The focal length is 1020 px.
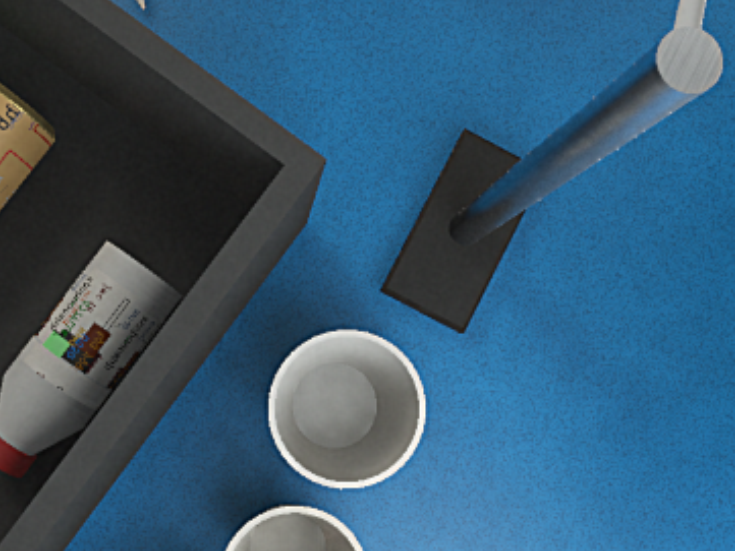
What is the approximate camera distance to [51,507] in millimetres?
402

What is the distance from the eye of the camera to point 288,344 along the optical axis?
1.932 feet

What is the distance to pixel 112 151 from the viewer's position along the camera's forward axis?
0.587 meters

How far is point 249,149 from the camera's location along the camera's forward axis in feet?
1.464

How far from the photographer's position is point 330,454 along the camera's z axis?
22.18 inches

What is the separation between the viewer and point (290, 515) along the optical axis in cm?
57.4

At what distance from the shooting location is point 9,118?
1.713 feet
